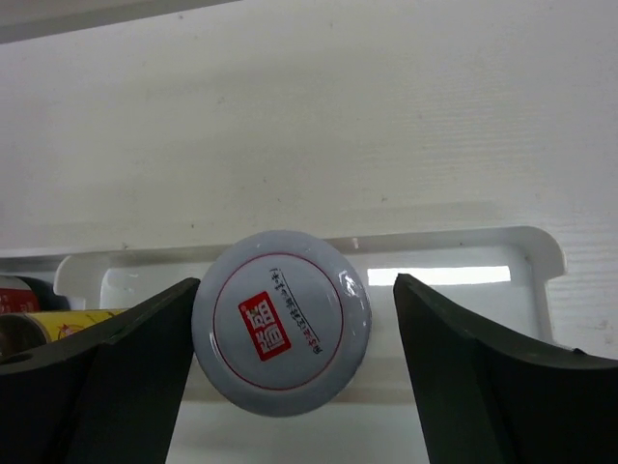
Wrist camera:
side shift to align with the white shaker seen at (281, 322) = left: 0.5 cm
